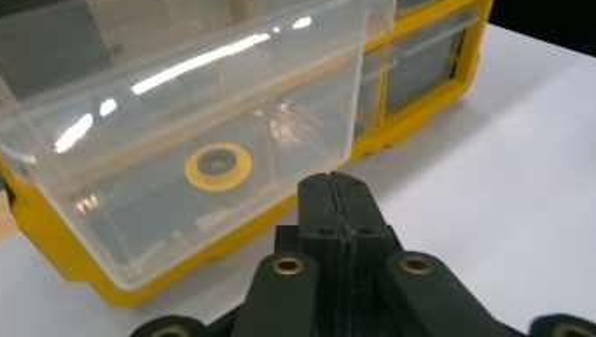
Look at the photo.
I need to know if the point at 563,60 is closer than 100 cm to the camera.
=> Yes.
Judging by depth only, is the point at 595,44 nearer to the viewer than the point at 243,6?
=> No.
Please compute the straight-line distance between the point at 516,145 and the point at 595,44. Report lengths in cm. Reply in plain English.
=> I'd say 42 cm.
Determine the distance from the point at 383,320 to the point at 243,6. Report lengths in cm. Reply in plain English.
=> It's about 18 cm.
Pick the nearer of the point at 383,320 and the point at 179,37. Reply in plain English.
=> The point at 383,320, it seems.
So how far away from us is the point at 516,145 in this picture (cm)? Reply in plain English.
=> Depth: 36 cm.
